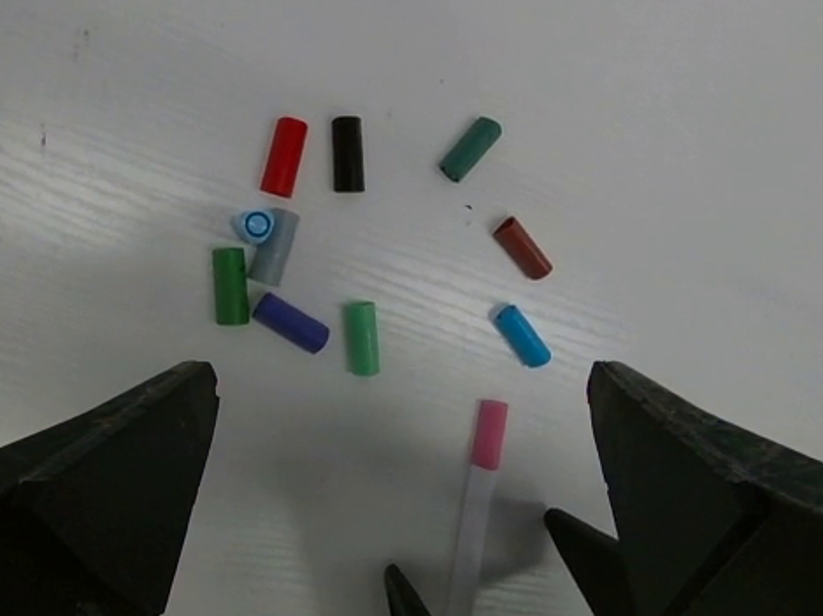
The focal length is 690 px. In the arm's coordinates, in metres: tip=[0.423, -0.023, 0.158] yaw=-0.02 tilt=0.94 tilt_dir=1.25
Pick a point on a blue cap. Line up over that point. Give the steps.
Blue cap: pixel (253, 227)
Where the gripper would land: (286, 337)
Error right in the picture ≈ -0.016 m
Error up in the picture ≈ 0.041 m
Picture right, in the arm's axes = (cos(yaw), sin(yaw)) = (cos(-0.02), sin(-0.02)) = (1.000, -0.020)
Picture up, in the arm's axes = (-sin(yaw), cos(yaw)) = (0.020, 1.000)
Move = error right × picture right + error up × picture up = -0.016 × (1.000, -0.020) + 0.041 × (0.020, 1.000) = (-0.015, 0.041) m
Target = tip + move = (0.423, -0.023) + (-0.015, 0.041) = (0.408, 0.018) m
Length of the move = √((-0.015)² + 0.041²) = 0.044 m
Lined up before the move (within 0.02 m)? 0.044 ≥ 0.02, so no
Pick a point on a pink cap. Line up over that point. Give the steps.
Pink cap: pixel (495, 411)
Where the gripper would land: (286, 337)
Error right in the picture ≈ 0.095 m
Error up in the picture ≈ -0.038 m
Picture right, in the arm's axes = (cos(yaw), sin(yaw)) = (cos(-0.02), sin(-0.02)) = (1.000, -0.020)
Picture up, in the arm's axes = (-sin(yaw), cos(yaw)) = (0.020, 1.000)
Move = error right × picture right + error up × picture up = 0.095 × (1.000, -0.020) + (-0.038) × (0.020, 1.000) = (0.094, -0.040) m
Target = tip + move = (0.423, -0.023) + (0.094, -0.040) = (0.517, -0.063) m
Length of the move = √(0.094² + (-0.040)²) = 0.102 m
Lined up before the move (within 0.02 m)? 0.102 ≥ 0.02, so no
